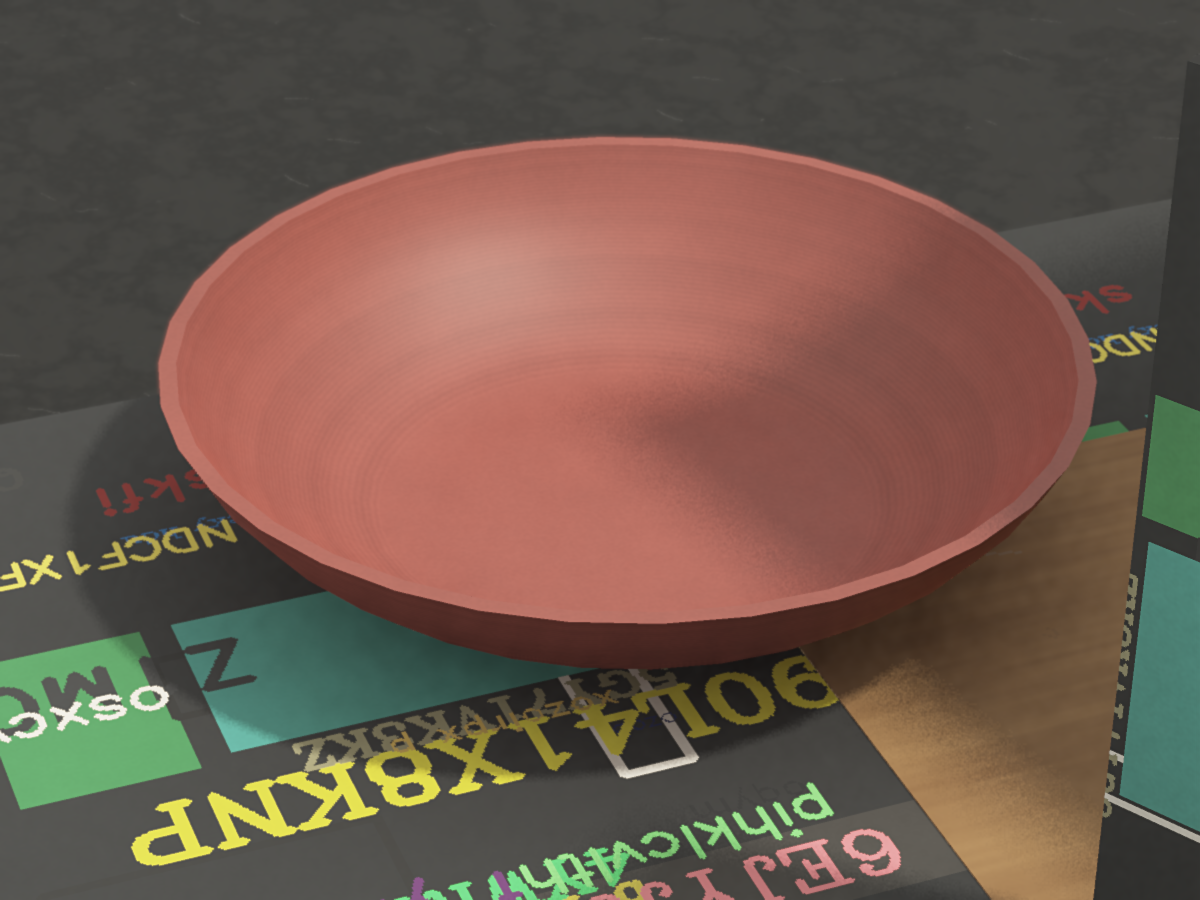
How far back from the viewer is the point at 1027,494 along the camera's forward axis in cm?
51.9

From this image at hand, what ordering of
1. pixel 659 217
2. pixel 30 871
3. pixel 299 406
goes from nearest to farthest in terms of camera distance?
pixel 30 871, pixel 299 406, pixel 659 217

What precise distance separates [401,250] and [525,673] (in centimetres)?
10.6

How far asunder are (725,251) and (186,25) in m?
2.171

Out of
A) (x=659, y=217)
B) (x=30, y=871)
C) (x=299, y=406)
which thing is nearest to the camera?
(x=30, y=871)

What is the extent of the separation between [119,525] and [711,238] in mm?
127

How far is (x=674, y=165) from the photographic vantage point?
0.620 m

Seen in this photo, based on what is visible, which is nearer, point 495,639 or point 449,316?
point 495,639

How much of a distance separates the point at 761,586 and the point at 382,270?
0.342 ft

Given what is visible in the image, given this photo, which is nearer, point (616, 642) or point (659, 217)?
point (616, 642)

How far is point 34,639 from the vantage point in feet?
1.784

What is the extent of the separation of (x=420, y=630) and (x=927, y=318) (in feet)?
0.437

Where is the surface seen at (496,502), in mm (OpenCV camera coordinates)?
(-18, 9, 571)

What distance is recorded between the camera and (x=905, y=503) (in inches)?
22.29

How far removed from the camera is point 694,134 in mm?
2570

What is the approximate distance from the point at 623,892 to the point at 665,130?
2.110m

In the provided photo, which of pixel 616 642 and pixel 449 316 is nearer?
pixel 616 642

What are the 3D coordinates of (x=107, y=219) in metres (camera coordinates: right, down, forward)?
(-0.369, -0.173, 2.448)

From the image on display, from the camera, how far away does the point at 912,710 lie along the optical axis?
528mm

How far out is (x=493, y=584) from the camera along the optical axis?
0.550 metres

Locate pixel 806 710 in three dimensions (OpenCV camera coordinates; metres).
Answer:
(0.033, 0.042, 0.528)

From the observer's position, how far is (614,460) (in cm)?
58.3

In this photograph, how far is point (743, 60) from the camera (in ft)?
8.797
